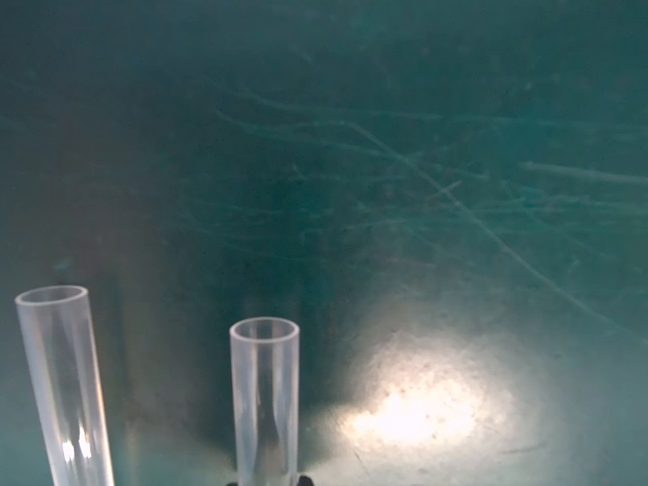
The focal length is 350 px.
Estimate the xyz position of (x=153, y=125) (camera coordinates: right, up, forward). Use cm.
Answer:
(-3.9, 2.5, 7.6)

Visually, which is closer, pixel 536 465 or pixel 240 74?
pixel 240 74

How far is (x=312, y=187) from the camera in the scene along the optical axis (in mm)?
82

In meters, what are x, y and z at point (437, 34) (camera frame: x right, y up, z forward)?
(0.022, 0.039, 0.079)

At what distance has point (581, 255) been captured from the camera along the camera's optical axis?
0.091m

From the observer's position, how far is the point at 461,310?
9.1 centimetres

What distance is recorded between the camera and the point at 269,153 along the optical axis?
80 mm

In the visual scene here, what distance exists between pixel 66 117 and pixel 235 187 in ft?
0.137

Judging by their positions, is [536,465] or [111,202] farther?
[536,465]

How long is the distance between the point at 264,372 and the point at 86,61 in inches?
3.16

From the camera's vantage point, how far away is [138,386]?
0.289 feet

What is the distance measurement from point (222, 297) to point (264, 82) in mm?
48

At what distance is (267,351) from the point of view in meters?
0.087

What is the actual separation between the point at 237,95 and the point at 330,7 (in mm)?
25

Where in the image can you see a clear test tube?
(265, 411)

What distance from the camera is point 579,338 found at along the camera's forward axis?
95 mm

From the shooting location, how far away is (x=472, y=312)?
3.61 inches
